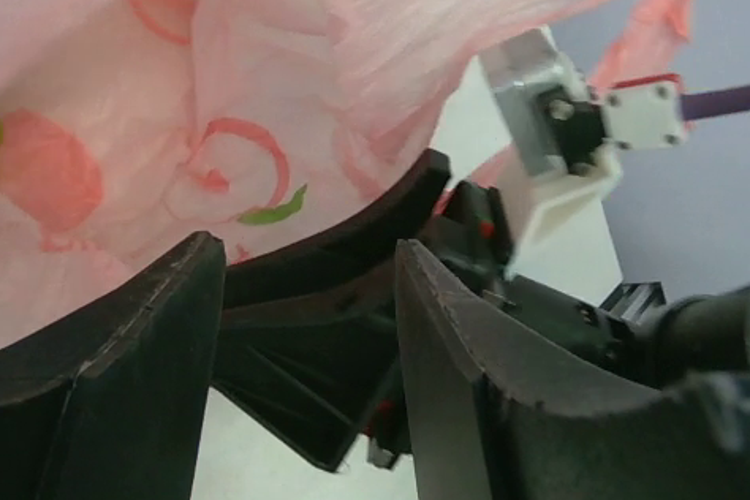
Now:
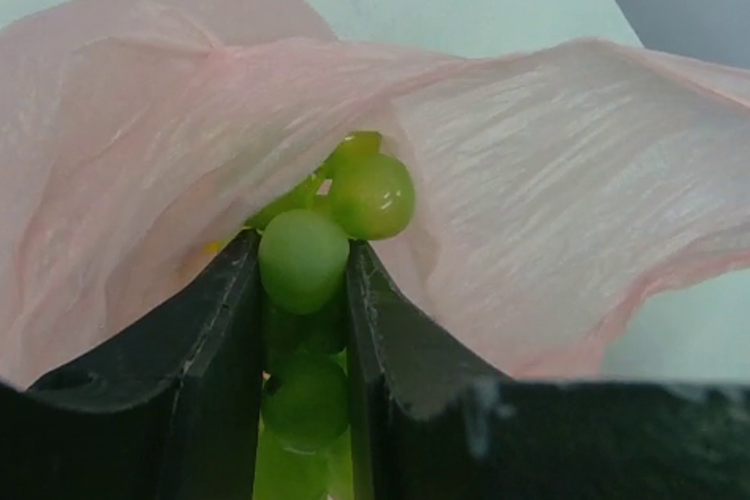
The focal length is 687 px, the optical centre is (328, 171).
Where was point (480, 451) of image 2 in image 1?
on the gripper
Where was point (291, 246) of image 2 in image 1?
moved
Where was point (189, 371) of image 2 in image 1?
on the gripper
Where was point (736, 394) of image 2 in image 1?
on the gripper
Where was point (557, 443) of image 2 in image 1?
on the gripper
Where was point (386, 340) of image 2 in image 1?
on the gripper
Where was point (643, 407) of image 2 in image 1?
on the gripper
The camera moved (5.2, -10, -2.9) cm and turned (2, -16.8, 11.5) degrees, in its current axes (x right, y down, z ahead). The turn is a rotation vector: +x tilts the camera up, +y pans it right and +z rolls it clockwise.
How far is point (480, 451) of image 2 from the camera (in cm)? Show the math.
Same point in image 1: it moves with the camera, so can't triangulate
Estimated depth ≈ 3.1 cm
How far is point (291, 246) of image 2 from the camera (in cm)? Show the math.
Same point in image 1: it moved, so can't triangulate
Estimated depth ≈ 13.2 cm
